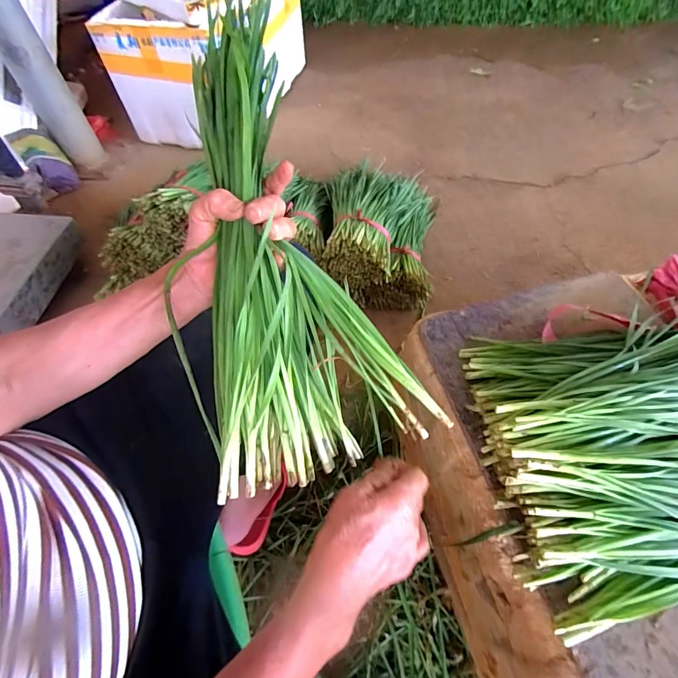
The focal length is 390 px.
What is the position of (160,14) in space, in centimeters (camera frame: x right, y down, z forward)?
(-45.0, -82.0, 98.9)

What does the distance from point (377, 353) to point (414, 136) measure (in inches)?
46.24

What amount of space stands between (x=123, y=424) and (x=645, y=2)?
2441 millimetres

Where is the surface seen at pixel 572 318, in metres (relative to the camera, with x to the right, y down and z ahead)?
(0.281, -0.025, 0.466)

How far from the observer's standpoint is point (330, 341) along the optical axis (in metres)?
0.334

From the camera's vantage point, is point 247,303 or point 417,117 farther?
point 417,117

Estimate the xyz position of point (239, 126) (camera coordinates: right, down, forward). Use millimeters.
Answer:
(-86, -185, 341)

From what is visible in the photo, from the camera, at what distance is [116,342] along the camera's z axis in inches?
14.21

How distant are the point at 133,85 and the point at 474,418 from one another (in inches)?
52.51

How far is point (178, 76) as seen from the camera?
1.086m

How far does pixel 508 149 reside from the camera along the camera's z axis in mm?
1203

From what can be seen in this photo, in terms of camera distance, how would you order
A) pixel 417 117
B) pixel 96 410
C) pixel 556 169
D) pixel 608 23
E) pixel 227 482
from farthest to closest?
1. pixel 608 23
2. pixel 417 117
3. pixel 556 169
4. pixel 96 410
5. pixel 227 482

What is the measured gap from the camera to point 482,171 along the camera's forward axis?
1.159 metres

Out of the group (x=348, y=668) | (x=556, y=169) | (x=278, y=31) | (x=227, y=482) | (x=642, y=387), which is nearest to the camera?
(x=227, y=482)

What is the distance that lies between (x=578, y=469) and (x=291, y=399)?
239 millimetres

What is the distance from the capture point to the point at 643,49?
4.933 ft

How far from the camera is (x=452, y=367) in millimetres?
451

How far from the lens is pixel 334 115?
4.418 ft

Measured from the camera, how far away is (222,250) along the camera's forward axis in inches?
13.92

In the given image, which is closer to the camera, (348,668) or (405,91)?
(348,668)

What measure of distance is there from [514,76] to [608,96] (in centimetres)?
32.8

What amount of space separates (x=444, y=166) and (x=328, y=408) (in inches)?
42.52

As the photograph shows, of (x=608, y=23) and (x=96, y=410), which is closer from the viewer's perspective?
(x=96, y=410)
